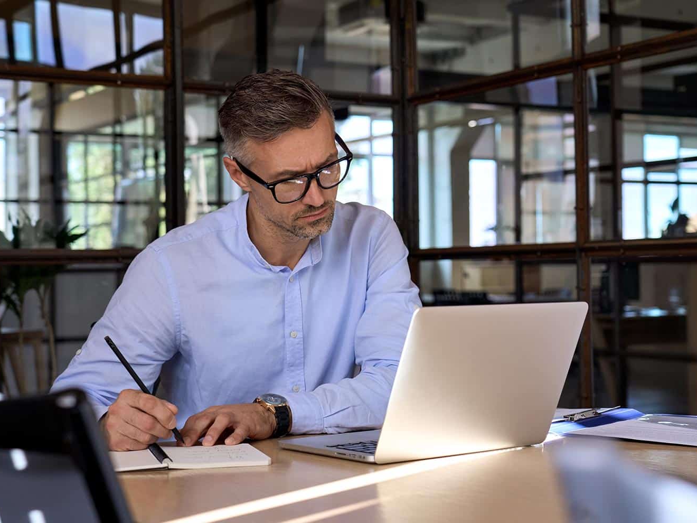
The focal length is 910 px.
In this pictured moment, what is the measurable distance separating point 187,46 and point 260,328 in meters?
1.88

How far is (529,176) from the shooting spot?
3.60 m

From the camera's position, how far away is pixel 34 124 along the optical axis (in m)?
3.35

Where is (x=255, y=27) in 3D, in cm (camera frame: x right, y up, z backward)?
(-38, 96, -373)

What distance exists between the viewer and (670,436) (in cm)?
159

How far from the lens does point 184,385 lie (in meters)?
2.09

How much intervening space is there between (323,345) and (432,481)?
0.84m

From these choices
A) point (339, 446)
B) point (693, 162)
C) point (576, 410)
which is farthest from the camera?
point (693, 162)

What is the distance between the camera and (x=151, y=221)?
3532mm

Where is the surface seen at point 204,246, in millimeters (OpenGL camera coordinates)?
(-330, 35, -2084)

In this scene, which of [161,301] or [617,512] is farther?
[161,301]

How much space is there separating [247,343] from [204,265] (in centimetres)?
20

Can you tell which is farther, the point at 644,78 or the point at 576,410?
the point at 644,78

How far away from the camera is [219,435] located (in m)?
1.55

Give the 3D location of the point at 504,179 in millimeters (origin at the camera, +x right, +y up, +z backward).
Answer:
(636, 336, -3737)

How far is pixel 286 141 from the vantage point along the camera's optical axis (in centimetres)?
194

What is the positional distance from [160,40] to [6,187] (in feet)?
2.69

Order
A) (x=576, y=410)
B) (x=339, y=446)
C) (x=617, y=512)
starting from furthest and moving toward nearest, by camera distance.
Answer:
(x=576, y=410), (x=339, y=446), (x=617, y=512)

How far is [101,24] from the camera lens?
3.45 m

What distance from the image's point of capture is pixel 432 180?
3913 millimetres

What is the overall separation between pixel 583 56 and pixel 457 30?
26.0 inches

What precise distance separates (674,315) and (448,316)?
7.13 ft

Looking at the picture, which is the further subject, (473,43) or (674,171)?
(473,43)
